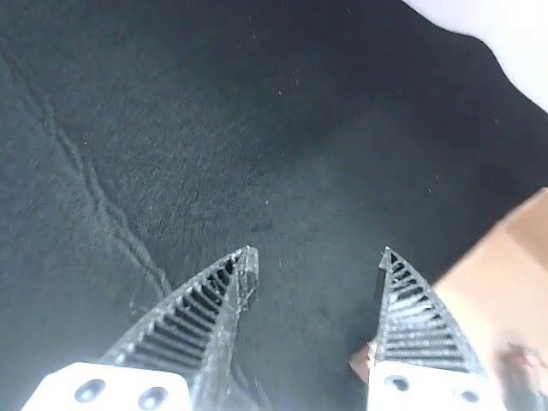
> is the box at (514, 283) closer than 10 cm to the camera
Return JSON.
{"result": false}
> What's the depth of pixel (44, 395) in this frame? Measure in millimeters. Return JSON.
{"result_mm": 71}
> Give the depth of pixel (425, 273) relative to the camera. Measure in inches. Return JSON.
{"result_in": 9.4}
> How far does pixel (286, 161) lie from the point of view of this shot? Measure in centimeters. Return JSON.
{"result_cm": 26.2}
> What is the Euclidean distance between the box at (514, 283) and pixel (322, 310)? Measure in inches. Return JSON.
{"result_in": 4.8}
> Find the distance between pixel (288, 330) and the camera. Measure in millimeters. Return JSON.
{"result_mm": 217}
